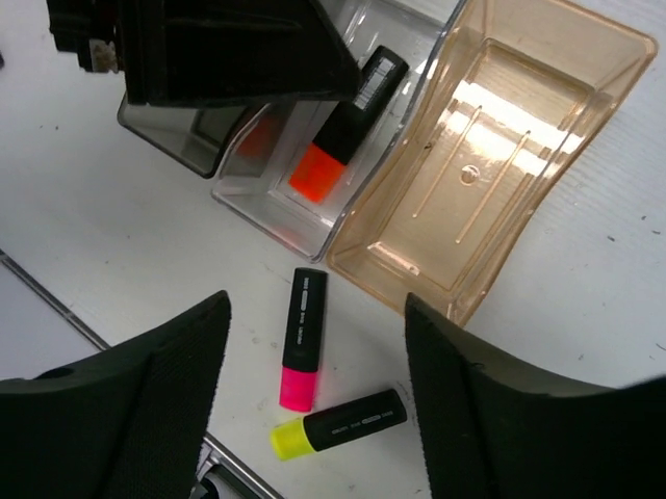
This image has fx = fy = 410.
[INFO] jaw tip to the pink-capped marker at (302, 353) distance: 15.2cm
